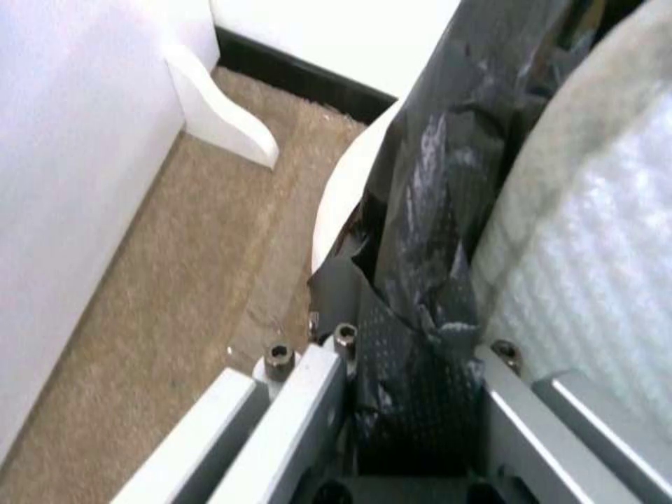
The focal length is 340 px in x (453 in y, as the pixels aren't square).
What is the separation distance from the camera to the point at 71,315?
36.6 centimetres

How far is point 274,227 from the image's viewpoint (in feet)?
1.486

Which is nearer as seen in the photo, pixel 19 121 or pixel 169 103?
pixel 19 121

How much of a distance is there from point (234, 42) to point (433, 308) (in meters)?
0.525

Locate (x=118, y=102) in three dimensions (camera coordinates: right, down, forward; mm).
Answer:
(-234, -120, 364)

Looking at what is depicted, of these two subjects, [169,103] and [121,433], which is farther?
[169,103]

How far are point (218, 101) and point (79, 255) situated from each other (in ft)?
0.686

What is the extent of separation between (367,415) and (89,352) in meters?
0.414

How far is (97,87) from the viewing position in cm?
33.7

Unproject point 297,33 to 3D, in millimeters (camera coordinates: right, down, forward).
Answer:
(-54, -226, 471)

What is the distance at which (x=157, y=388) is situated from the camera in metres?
0.375

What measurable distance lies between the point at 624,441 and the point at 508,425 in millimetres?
22

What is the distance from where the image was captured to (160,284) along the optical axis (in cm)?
41.5

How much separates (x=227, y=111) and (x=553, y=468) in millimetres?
456

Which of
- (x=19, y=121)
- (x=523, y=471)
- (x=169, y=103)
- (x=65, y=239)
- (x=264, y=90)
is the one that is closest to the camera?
(x=523, y=471)

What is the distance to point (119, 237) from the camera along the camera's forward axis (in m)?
0.408

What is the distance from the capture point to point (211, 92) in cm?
43.6

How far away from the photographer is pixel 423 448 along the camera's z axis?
8.5 cm

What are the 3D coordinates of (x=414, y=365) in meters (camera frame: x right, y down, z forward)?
(0.019, 0.020, 0.082)

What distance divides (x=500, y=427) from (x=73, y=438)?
1.410ft

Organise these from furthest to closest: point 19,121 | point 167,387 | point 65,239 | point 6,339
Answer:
point 167,387 → point 65,239 → point 6,339 → point 19,121

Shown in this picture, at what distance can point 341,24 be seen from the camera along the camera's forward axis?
0.437m

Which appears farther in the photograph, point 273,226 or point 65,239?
point 273,226
